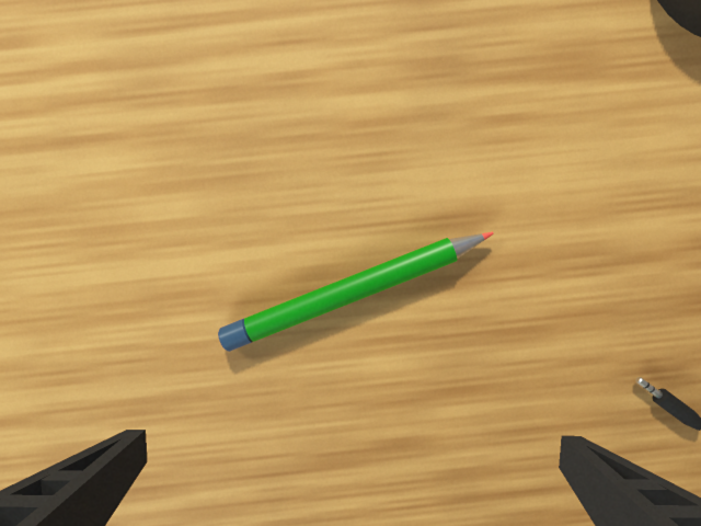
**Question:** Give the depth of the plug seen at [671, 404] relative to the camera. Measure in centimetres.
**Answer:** 21.4cm

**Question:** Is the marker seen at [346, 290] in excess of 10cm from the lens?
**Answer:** yes

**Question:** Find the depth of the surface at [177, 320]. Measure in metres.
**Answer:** 0.214m

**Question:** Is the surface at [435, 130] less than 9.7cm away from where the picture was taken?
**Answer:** no

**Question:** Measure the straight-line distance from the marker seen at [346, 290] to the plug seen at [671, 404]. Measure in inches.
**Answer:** 6.5in

